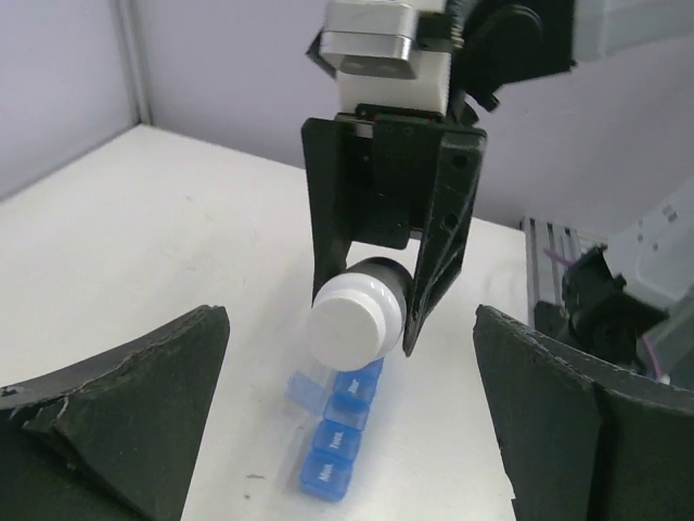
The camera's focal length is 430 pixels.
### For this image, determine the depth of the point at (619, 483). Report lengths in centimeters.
6.8 centimeters

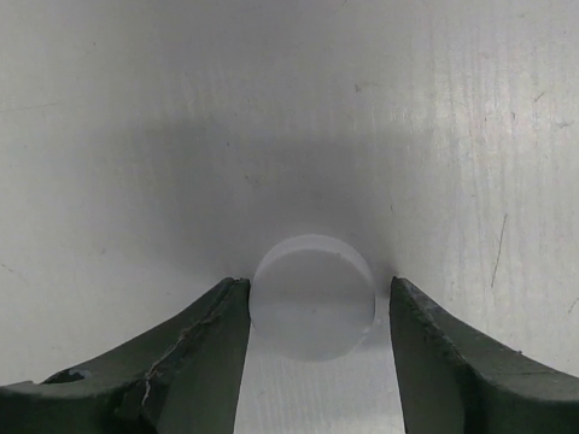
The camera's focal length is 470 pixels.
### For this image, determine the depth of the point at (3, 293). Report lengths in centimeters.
16.4 centimeters

